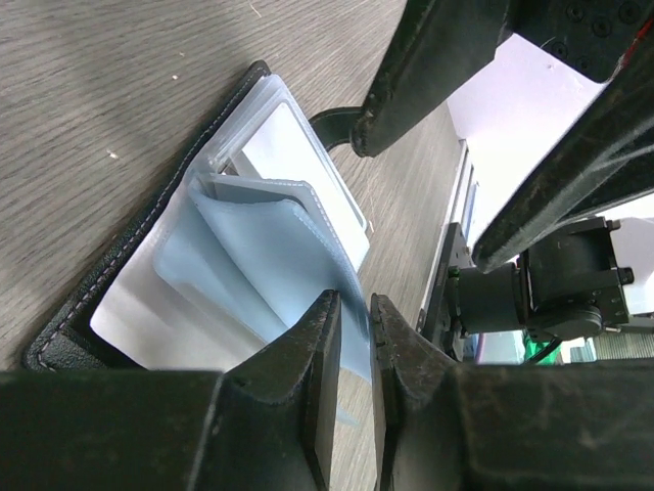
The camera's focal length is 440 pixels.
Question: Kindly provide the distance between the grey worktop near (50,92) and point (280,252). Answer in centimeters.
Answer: about 7.7 cm

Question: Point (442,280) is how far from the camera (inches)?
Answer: about 15.6 in

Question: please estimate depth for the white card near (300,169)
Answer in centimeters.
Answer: about 19.7 cm

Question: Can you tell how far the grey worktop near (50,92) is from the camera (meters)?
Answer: about 0.127 m

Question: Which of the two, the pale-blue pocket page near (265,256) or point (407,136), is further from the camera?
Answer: point (407,136)

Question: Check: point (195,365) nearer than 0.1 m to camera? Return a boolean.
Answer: false

